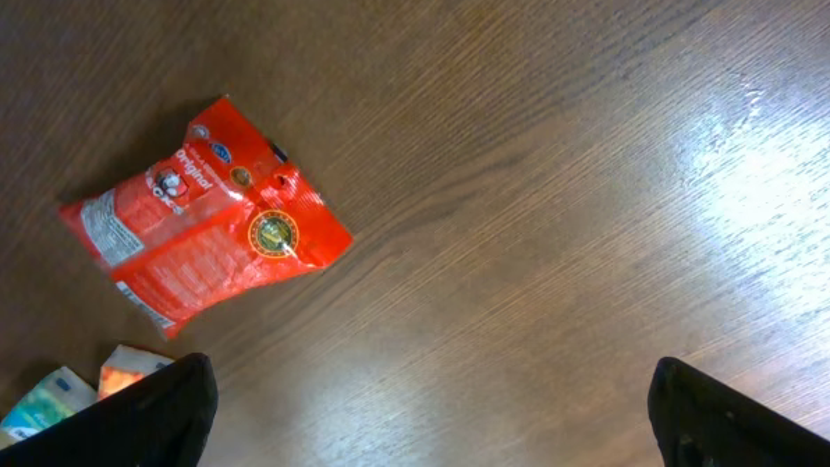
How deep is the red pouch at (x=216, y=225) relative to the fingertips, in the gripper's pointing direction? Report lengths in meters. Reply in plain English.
Projected onto the approach axis, the distance from the fingertips to the red pouch at (x=216, y=225) comes to 0.156 m.
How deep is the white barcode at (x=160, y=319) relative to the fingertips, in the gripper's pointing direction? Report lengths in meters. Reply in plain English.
Projected onto the approach axis, the distance from the fingertips to the white barcode at (x=160, y=319) comes to 0.164 m.
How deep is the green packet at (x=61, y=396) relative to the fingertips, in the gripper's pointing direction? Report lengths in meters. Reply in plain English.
Projected onto the approach axis, the distance from the fingertips to the green packet at (x=61, y=396) comes to 0.184 m.
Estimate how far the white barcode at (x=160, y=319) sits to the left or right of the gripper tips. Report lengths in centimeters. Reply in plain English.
The arm's lateral step to align the jaws with the white barcode at (x=160, y=319) is 17.7 cm left.
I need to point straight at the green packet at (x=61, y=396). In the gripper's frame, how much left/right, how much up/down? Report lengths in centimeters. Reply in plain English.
The alignment correction needed for the green packet at (x=61, y=396) in the tool frame is 28.8 cm left and 20.2 cm down.
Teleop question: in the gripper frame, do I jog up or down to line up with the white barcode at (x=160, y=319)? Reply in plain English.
To aim directly at the white barcode at (x=160, y=319), the end effector must shift, in its own frame, down.
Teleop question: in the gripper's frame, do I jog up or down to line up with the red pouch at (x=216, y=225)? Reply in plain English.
To aim directly at the red pouch at (x=216, y=225), the end effector must shift, in its own frame, down.
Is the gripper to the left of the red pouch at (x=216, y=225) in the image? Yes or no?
No.
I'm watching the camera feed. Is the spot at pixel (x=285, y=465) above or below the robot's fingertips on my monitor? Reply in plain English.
The spot at pixel (x=285, y=465) appears below the robot's fingertips in the frame.
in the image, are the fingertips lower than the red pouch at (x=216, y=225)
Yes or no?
Yes.
